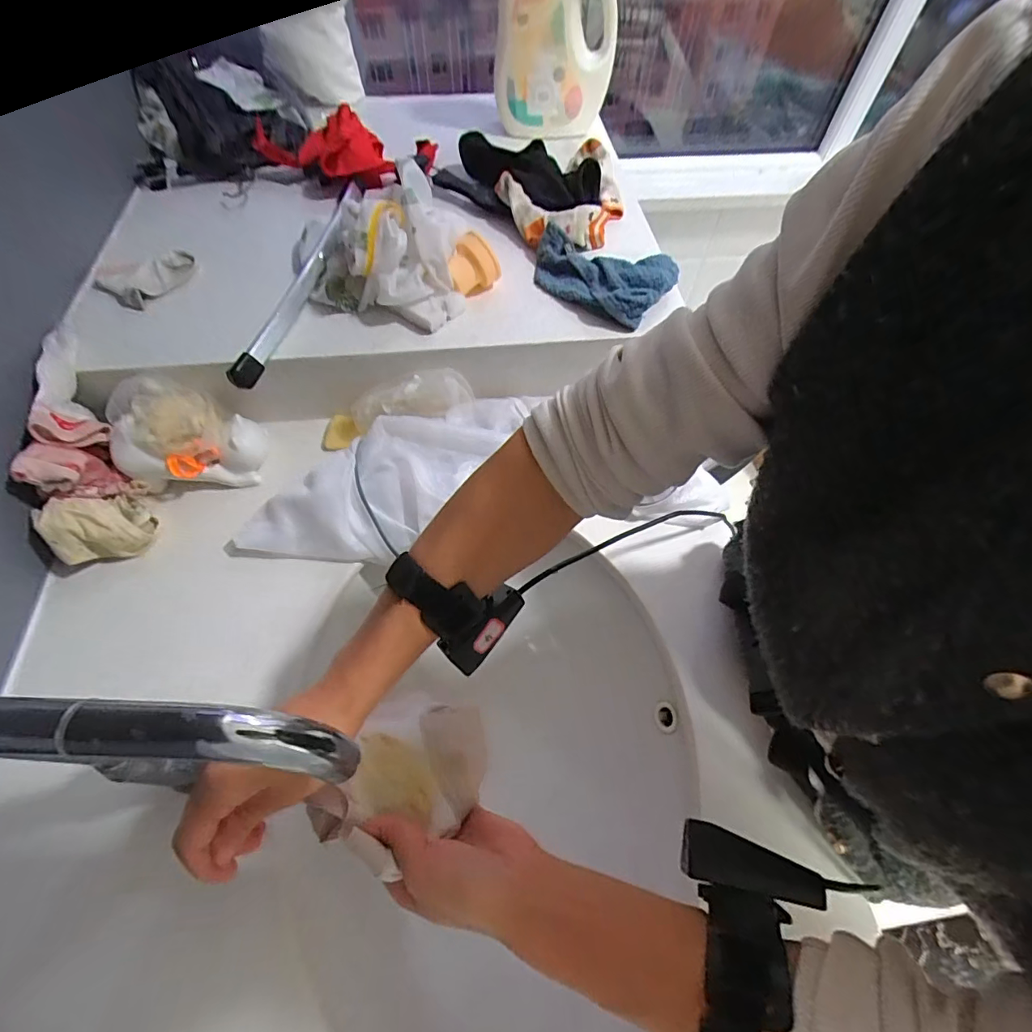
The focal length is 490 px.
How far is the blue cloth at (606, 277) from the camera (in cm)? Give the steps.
Endpoints: (535, 251), (673, 289)
Actual span ≈ 17.1 cm
Span in pixels = √((673 − 535)² + (289 − 251)²) = 143 px
Depth = focal length × actual span ÷ span in pixels = 490 × 17.1 ÷ 143 = 58.6 cm
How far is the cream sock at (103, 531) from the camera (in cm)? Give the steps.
Endpoints: (32, 528), (159, 523)
Actual span ≈ 12.9 cm
Span in pixels = √((159 − 32)² + (528 − 523)²) = 127 px
Depth = focal length × actual span ÷ span in pixels = 490 × 12.9 ÷ 127 = 49.8 cm
